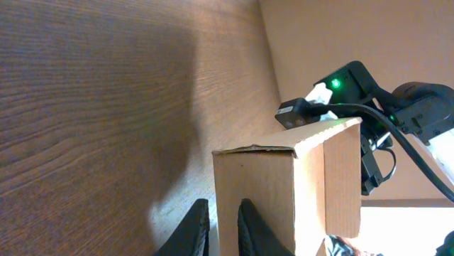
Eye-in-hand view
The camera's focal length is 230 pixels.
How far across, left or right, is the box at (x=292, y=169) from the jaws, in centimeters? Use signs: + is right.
+2.4
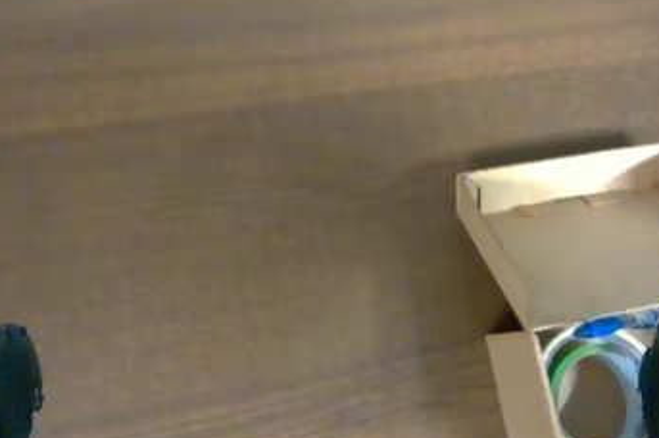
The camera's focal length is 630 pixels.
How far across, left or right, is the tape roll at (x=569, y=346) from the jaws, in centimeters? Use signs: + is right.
+16.3
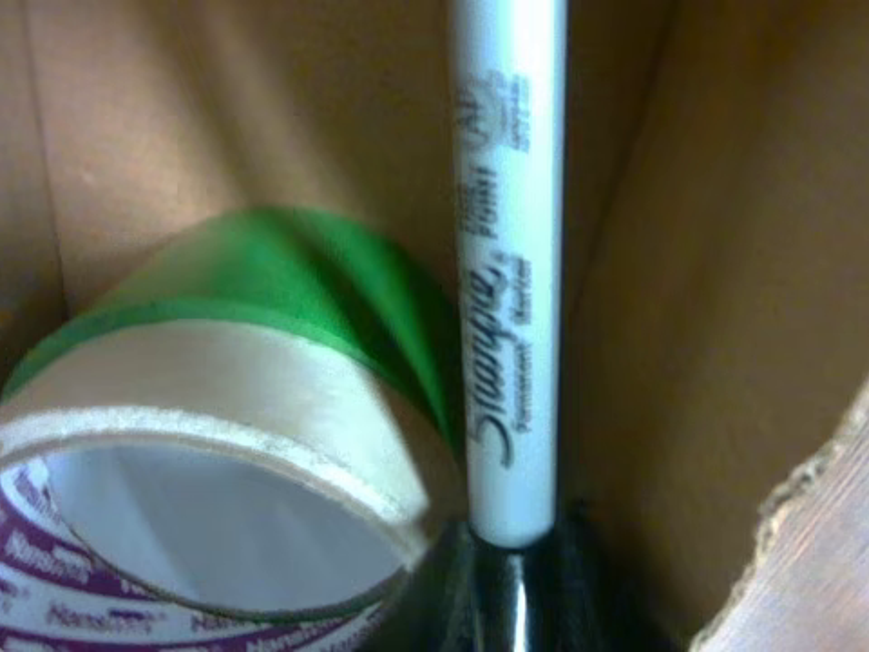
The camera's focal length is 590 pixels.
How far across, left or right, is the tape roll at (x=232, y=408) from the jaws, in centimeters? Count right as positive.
-4.4
